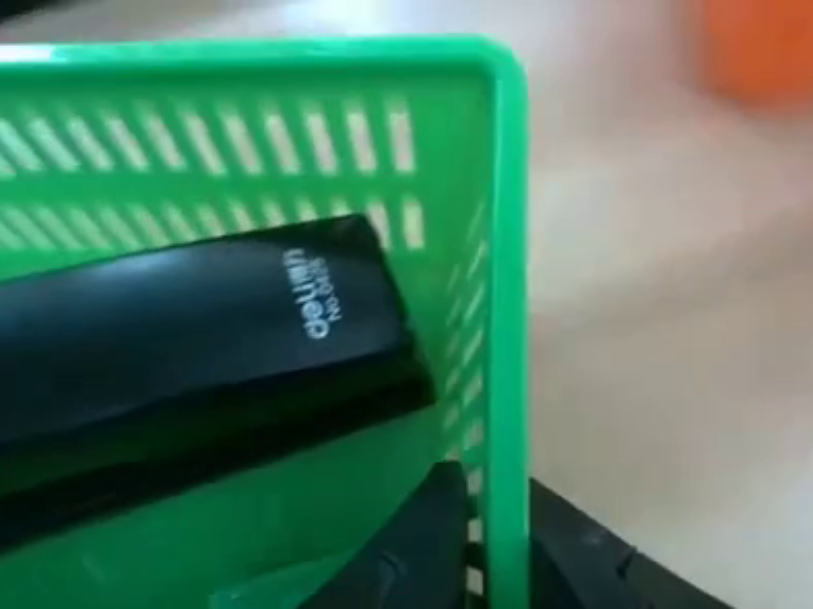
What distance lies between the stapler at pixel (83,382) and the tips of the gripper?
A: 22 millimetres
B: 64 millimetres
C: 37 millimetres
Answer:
B
